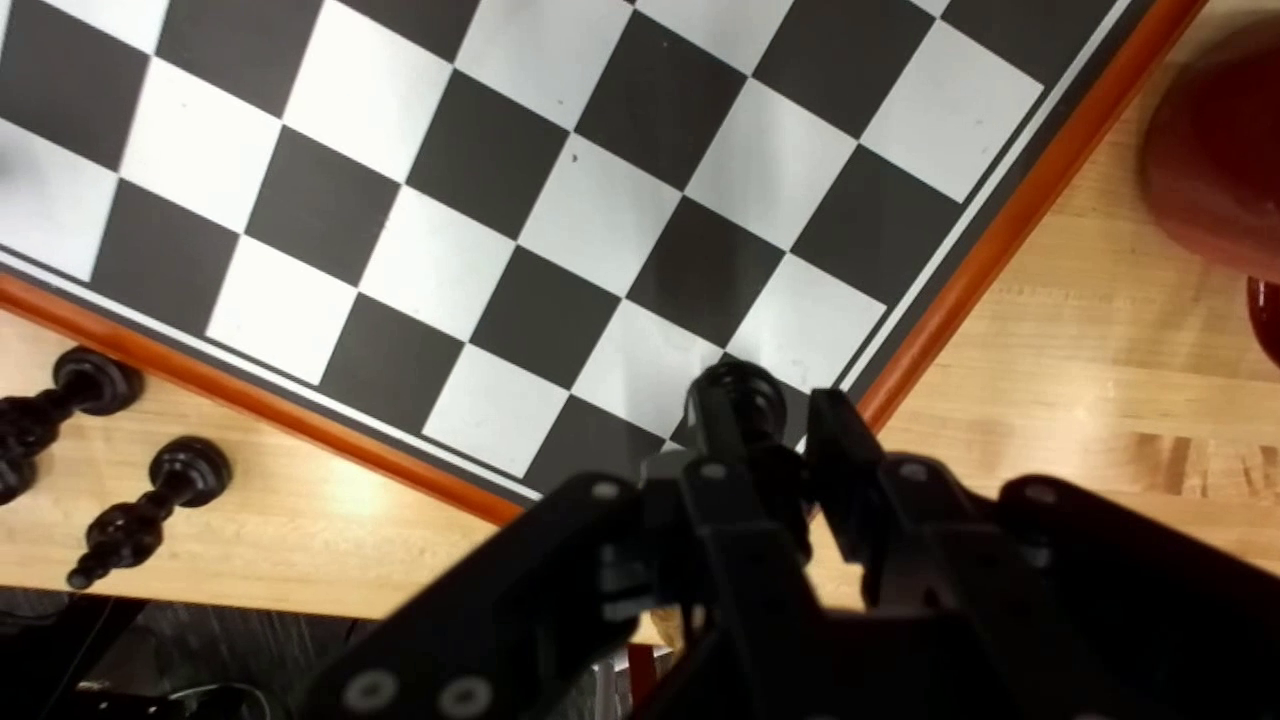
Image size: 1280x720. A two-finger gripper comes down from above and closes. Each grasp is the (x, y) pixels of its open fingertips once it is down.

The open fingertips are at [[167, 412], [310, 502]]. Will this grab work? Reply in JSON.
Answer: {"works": false, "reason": "misses"}

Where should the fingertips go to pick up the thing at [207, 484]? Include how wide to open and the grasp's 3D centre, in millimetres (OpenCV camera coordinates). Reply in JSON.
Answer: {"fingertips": [[74, 481], [203, 561]], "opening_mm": 49, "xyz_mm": [-177, 57, 258]}

